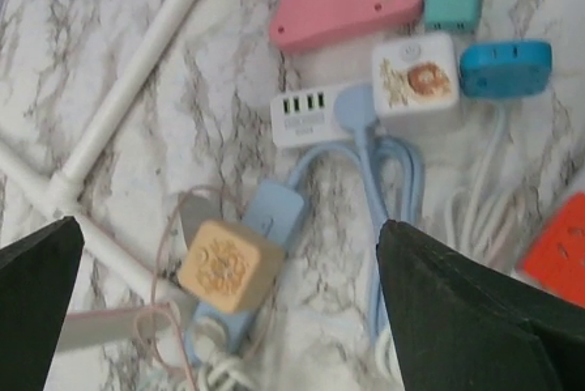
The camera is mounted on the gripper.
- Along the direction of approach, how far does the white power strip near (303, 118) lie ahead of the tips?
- That'd be 9.2 inches.
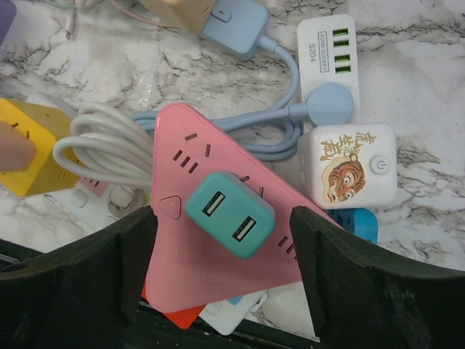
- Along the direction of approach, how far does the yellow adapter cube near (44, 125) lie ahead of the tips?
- That'd be 3.7 inches.
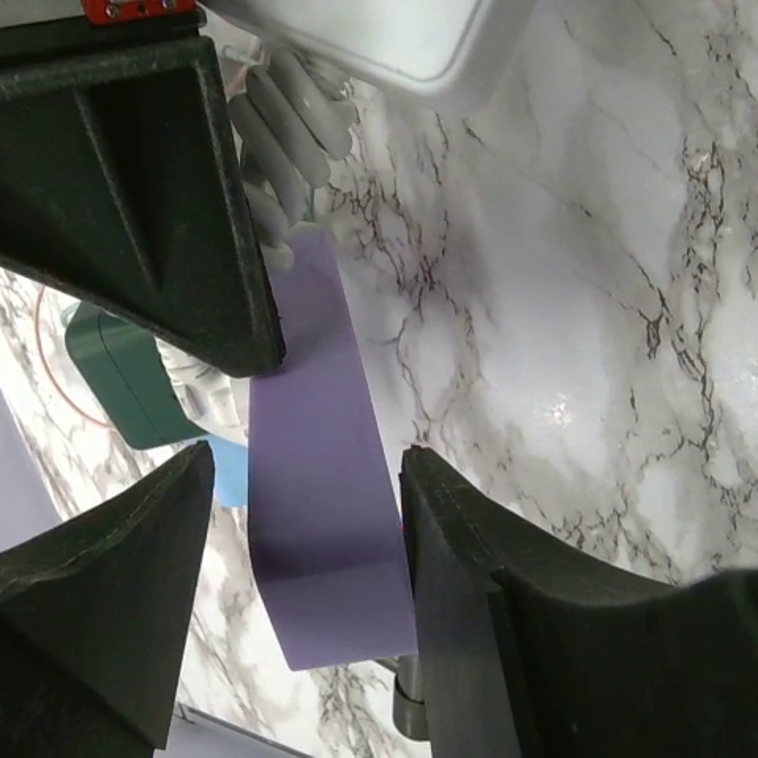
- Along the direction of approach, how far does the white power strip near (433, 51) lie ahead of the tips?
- That'd be 2.0 inches.
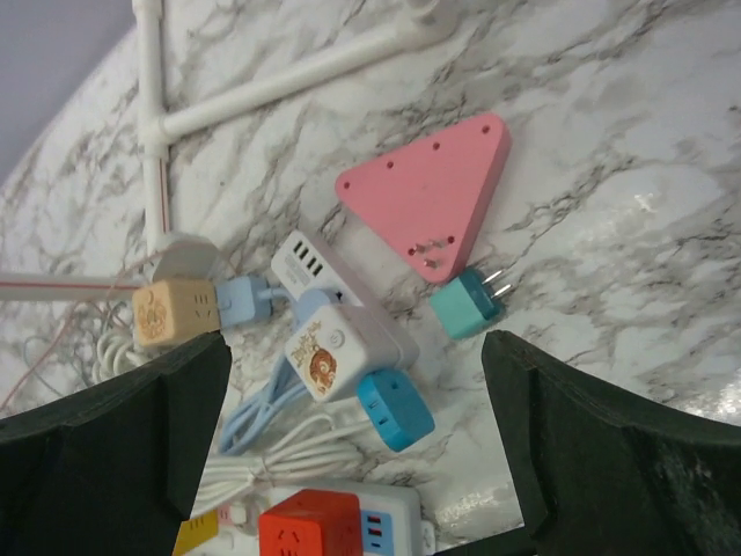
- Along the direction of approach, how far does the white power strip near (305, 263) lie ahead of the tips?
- That'd be 7.8 inches.
